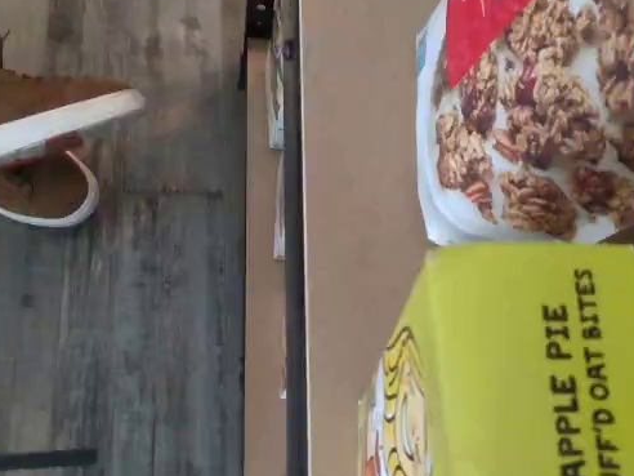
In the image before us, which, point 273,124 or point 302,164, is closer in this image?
point 302,164

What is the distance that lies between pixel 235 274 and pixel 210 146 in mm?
198

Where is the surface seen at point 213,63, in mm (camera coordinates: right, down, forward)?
(-155, -260, 1188)

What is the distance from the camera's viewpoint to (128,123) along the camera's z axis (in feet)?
3.718

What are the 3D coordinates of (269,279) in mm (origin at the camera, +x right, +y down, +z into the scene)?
(-60, 53, 991)

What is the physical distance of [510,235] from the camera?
0.263 meters

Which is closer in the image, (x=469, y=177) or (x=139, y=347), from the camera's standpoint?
(x=469, y=177)

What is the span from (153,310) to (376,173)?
76.9 cm

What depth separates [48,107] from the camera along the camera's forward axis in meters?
0.904

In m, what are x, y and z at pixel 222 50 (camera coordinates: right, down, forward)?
(-0.143, -0.282, 1.200)

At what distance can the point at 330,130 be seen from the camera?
315 mm

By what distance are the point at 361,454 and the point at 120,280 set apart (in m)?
0.833

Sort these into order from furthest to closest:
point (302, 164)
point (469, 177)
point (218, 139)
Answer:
point (218, 139)
point (302, 164)
point (469, 177)

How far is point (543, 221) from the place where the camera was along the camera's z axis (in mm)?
250

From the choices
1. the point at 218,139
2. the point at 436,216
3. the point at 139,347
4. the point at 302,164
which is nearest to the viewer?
the point at 436,216

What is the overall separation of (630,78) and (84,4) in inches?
44.56

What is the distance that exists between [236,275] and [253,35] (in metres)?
0.334

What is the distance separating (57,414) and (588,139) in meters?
0.880

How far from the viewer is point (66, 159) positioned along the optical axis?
1.035m

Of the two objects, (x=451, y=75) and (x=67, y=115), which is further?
(x=67, y=115)

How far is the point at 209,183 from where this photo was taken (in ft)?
3.647

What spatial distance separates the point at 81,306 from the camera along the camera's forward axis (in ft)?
3.345

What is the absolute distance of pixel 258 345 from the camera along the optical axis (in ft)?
3.137
